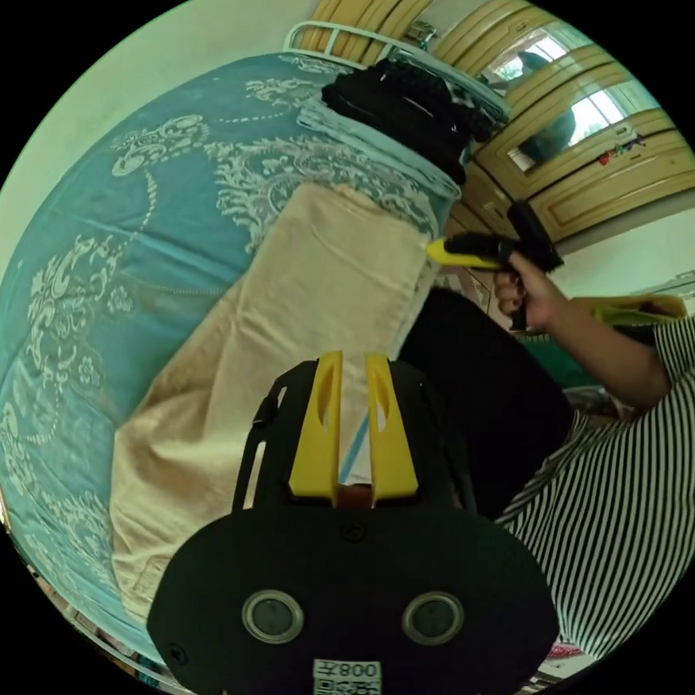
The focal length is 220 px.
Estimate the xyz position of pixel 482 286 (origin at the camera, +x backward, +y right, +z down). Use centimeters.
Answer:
(-218.9, 152.1, -71.2)

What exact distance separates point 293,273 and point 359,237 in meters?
0.210

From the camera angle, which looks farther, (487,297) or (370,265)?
(487,297)

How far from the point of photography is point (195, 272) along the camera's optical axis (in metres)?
0.455

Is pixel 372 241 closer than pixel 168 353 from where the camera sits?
No

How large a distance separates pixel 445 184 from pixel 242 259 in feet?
2.615

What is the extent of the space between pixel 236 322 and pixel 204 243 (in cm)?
24.1

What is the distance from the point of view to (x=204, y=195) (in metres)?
0.474

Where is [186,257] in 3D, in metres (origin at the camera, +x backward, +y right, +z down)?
(-0.451, -0.403, -0.231)

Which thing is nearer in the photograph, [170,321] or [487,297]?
[170,321]

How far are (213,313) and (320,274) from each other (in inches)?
10.62

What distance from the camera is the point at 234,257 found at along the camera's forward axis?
488 millimetres

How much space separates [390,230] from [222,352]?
0.553 m

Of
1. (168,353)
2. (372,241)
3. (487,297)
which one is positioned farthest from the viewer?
(487,297)

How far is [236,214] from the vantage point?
19.70 inches

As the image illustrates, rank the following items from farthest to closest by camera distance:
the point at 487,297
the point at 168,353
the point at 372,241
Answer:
the point at 487,297 → the point at 372,241 → the point at 168,353

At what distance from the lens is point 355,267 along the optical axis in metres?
0.555

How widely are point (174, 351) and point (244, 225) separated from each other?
0.359 m

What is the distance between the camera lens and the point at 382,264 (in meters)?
0.576

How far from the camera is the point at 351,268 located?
0.552 meters

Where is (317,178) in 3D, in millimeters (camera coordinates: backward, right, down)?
(-587, -98, -536)

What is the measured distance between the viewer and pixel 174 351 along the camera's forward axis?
16.67 inches

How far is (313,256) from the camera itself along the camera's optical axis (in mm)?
529
